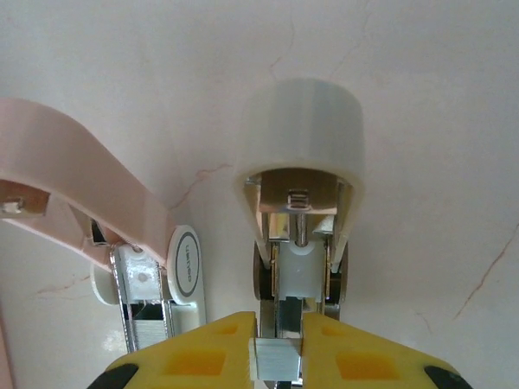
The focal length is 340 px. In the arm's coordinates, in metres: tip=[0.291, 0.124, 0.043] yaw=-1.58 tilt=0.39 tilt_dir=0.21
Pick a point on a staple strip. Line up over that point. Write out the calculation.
Staple strip: at (275, 361)
Going straight down, the gripper lands at: (279, 328)
Offset right in the picture ≈ -0.001 m
Offset up in the picture ≈ -0.008 m
Picture right, in the arm's axes = (cos(yaw), sin(yaw)) = (cos(-1.58), sin(-1.58)) = (-0.009, -1.000)
Picture up, in the arm's axes = (-sin(yaw), cos(yaw)) = (1.000, -0.009)
Move = offset right · picture right + offset up · picture up = -0.001 · (-0.009, -1.000) + (-0.008) · (1.000, -0.009) = (-0.008, 0.001) m
Target = tip + move = (0.291, 0.124) + (-0.008, 0.001) = (0.283, 0.125) m
Distance to move = √((-0.008)² + 0.001²) = 0.008 m
Lined up before moving (within 0.02 m)? 0.008 < 0.02, so yes
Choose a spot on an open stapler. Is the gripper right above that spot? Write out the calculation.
Open stapler: at (299, 148)
Going straight down, the gripper lands at: (279, 328)
Offset right in the picture ≈ 0.007 m
Offset up in the picture ≈ 0.045 m
Picture right, in the arm's axes = (cos(yaw), sin(yaw)) = (cos(-1.58), sin(-1.58)) = (-0.009, -1.000)
Picture up, in the arm's axes = (-sin(yaw), cos(yaw)) = (1.000, -0.009)
Move = offset right · picture right + offset up · picture up = 0.007 · (-0.009, -1.000) + 0.045 · (1.000, -0.009) = (0.045, -0.007) m
Target = tip + move = (0.291, 0.124) + (0.045, -0.007) = (0.336, 0.117) m
Distance to move = √(0.045² + (-0.007)²) = 0.046 m
Lined up (within 0.02 m)? 0.046 ≥ 0.02, so no
